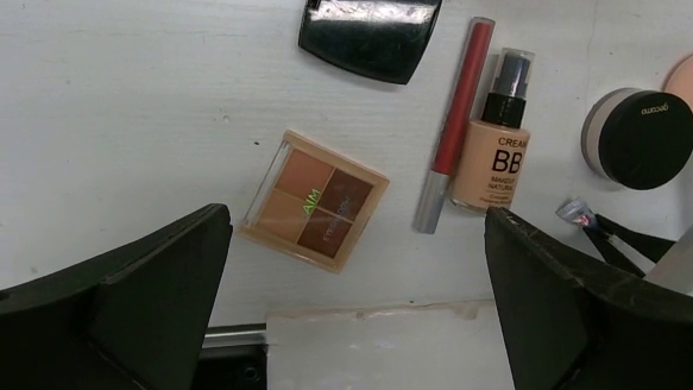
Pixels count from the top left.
Determine whether the gripper is lined up with the black square compact seen at (372, 5) to a tolerance of 2 centimetres. Write 1 for yes and 0 for no.
1

how far ahead of the gripper tips is the black square compact seen at (372, 5) along its axis
Use centimeters. No need to be exact. Number only.
13

